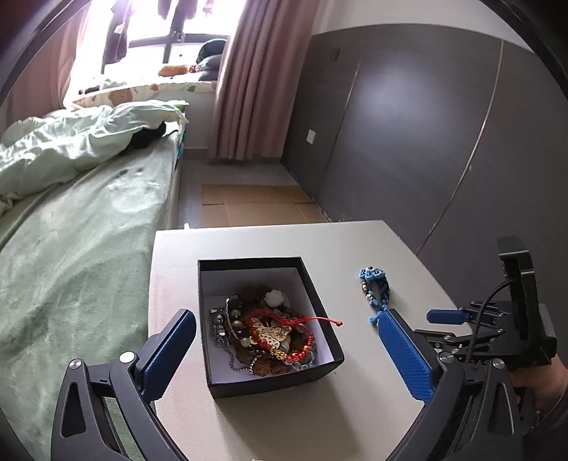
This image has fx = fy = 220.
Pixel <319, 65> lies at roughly 105.5 cm from the camera.
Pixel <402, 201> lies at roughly 73.9 cm from the camera.
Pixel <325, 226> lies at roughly 37.5 cm from the camera.
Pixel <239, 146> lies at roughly 144.4 cm from the camera.
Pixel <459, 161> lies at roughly 48.9 cm from the camera.
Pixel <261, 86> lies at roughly 118.2 cm from the camera.
